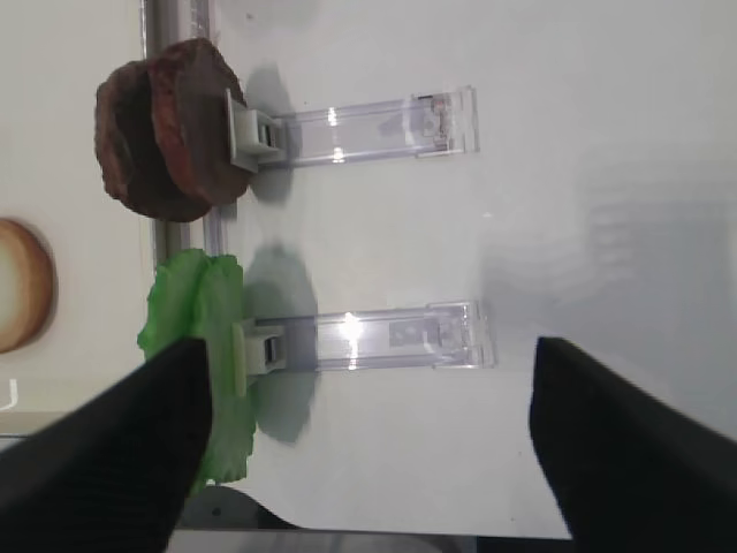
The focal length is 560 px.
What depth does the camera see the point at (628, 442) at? 8.2 cm.
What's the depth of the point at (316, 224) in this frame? 35.3 cm.
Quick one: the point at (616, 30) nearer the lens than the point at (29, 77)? Yes.
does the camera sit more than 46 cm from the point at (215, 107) No.
